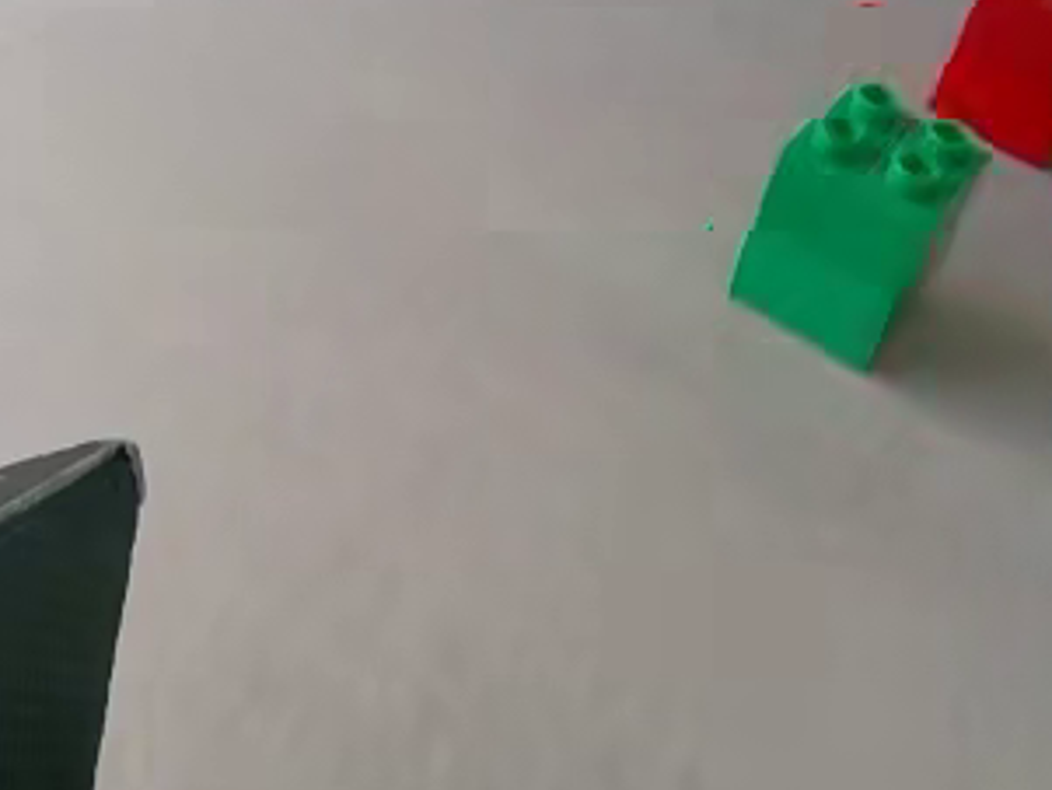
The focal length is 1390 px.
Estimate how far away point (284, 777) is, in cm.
18.8
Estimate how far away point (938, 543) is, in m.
0.235
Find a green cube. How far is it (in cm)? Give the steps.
Pixel: (865, 190)
Edges: (796, 330), (907, 108)
Size in pixels = √((907 − 796)² + (330 − 108)²) = 248 px
Actual size ≈ 4.6 cm
Depth = focal length × actual size ÷ size in pixels = 1390 × 4.6 ÷ 248 = 25.8 cm
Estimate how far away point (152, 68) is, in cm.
30.4
